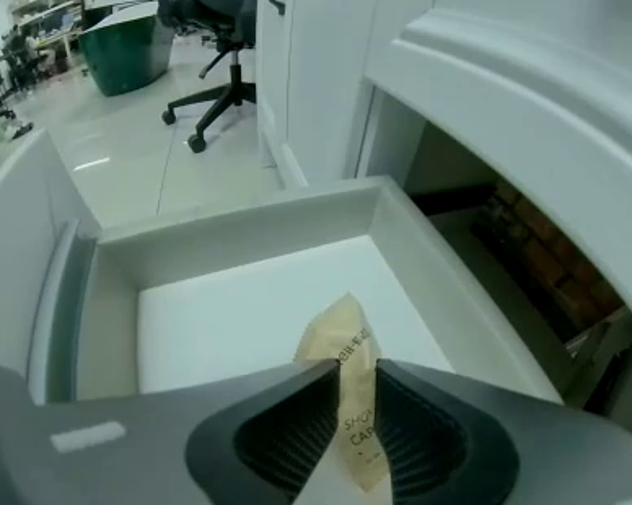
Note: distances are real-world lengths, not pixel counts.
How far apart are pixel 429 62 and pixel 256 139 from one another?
99.0 cm

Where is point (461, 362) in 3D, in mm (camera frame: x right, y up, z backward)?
(103, -82, -151)

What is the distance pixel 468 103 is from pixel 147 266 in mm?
227

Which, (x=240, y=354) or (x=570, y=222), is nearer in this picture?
(x=570, y=222)

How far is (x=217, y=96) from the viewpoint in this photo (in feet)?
3.28

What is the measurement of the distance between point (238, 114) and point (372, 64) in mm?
1192

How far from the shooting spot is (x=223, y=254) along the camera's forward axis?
194mm

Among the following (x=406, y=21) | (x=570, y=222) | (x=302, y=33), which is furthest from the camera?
(x=302, y=33)

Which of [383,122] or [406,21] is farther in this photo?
[383,122]

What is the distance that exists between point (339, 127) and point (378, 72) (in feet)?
0.26

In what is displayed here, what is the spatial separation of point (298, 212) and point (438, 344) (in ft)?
0.49

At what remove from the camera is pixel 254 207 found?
0.571ft

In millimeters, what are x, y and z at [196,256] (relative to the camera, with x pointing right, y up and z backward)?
(-93, -4, -186)

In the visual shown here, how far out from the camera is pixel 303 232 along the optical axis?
0.20 m

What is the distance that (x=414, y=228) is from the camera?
0.568ft

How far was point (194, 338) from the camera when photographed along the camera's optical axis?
0.17m

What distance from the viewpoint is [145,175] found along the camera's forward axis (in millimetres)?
797

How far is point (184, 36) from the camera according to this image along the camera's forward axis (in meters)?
2.73

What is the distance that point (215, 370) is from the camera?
160mm

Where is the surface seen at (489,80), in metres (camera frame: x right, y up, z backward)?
(0.060, 0.062, -0.062)

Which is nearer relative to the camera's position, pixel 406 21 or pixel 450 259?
pixel 406 21

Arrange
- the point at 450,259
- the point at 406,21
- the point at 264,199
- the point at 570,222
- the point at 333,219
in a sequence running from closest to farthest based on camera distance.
the point at 570,222
the point at 406,21
the point at 450,259
the point at 264,199
the point at 333,219

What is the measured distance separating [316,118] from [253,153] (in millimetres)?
703
